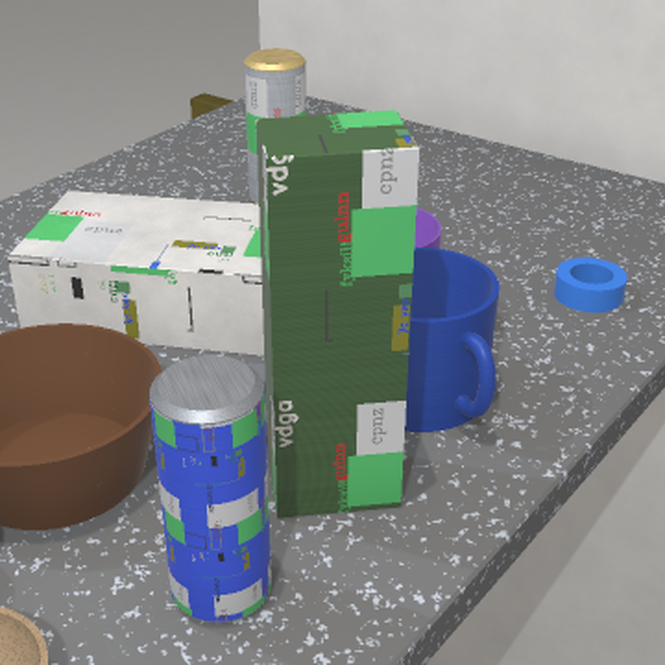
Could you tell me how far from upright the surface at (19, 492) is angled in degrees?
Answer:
approx. 15°
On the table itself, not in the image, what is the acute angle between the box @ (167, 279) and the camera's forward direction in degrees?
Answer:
approx. 80°
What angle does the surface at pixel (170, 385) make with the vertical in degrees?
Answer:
approx. 89°
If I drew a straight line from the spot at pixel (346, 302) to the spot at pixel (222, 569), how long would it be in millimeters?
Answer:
approx. 145 millimetres
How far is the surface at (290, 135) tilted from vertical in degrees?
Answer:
approx. 90°
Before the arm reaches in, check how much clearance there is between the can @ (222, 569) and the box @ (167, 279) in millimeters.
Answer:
approx. 196 millimetres
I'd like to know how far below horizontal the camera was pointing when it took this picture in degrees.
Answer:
approx. 32°
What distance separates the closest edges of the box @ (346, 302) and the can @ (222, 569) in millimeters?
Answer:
approx. 35 millimetres
